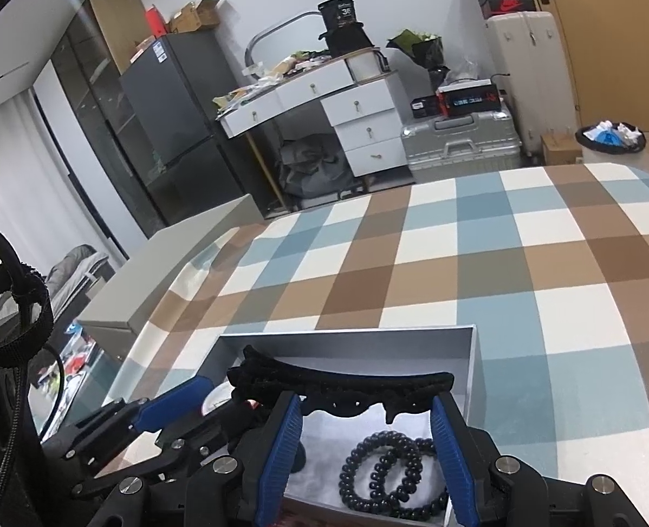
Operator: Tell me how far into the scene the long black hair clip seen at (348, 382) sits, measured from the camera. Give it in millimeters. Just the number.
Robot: 121
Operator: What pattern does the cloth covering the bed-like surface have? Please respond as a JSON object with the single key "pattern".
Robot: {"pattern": "checked"}
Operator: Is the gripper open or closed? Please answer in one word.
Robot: Open
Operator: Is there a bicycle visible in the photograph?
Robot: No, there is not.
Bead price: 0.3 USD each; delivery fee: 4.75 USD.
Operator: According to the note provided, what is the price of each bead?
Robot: The price of each bead is 0.3 USD.
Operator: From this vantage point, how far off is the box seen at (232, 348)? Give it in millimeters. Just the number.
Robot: 240
